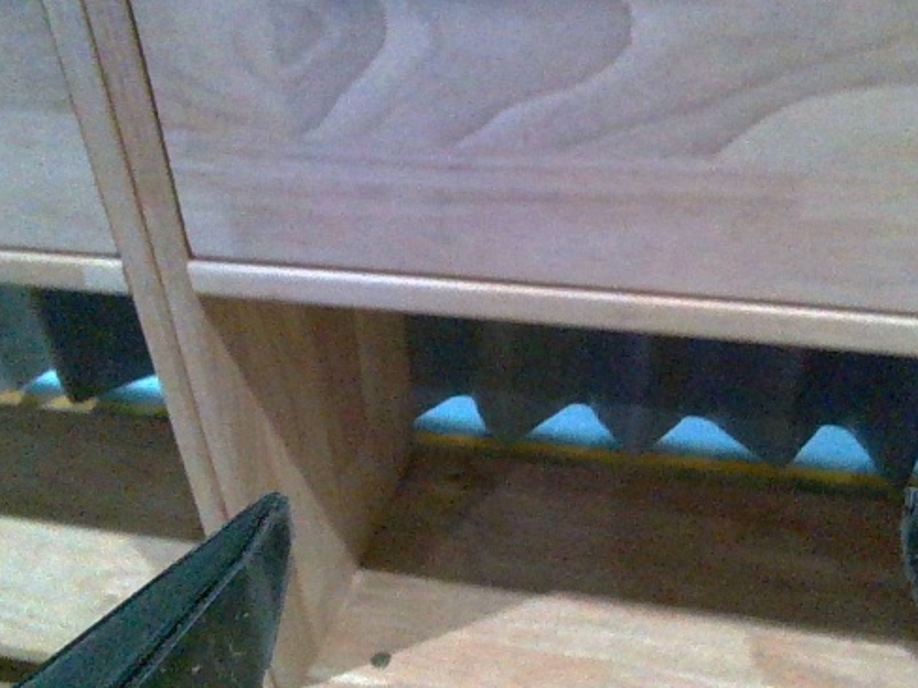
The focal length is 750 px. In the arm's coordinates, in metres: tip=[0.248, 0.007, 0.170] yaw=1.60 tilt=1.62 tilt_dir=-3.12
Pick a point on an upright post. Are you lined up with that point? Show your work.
Upright post: at (138, 230)
Spot straight below the gripper: below the image
Offset right in the image ≈ -0.204 m
Offset up in the image ≈ 0.276 m
Image right, in the arm's axes = (cos(yaw), sin(yaw)) = (cos(1.60), sin(1.60)) = (-0.029, 1.000)
Image up, in the arm's axes = (-sin(yaw), cos(yaw)) = (-1.000, -0.029)
Move = offset right × image right + offset up × image up = -0.204 × (-0.029, 1.000) + 0.276 × (-1.000, -0.029) = (-0.270, -0.212) m
Target = tip + move = (0.248, 0.007) + (-0.270, -0.212) = (-0.022, -0.205) m
Length of the move = √((-0.270)² + (-0.212)²) = 0.343 m
Lined up (within 0.02 m)? 0.343 ≥ 0.02, so no
